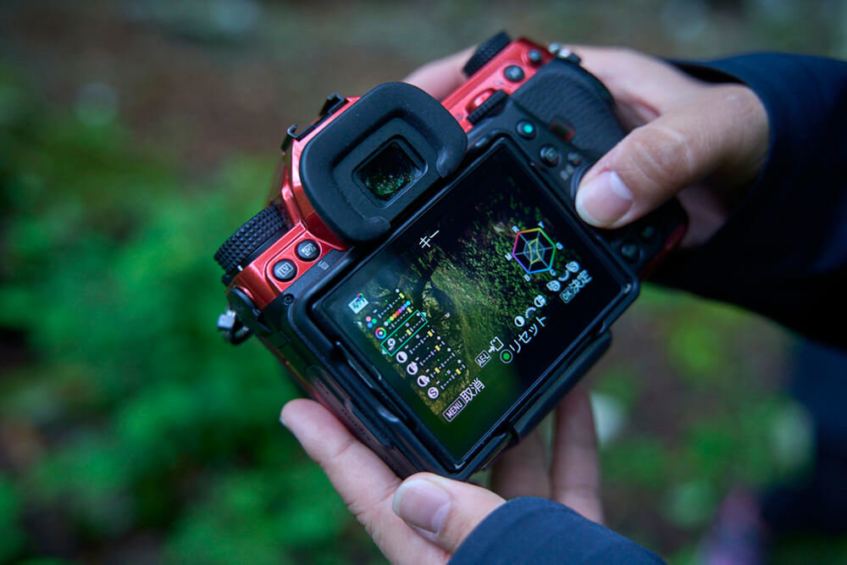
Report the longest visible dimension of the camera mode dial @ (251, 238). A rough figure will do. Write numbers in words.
twenty-three millimetres
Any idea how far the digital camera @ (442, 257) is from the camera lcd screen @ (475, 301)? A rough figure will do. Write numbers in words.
sixteen millimetres
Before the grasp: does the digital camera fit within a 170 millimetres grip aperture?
yes
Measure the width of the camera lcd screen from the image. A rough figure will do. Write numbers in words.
sixty-nine millimetres
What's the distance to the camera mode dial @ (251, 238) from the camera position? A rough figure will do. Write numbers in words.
two hundred seventeen millimetres
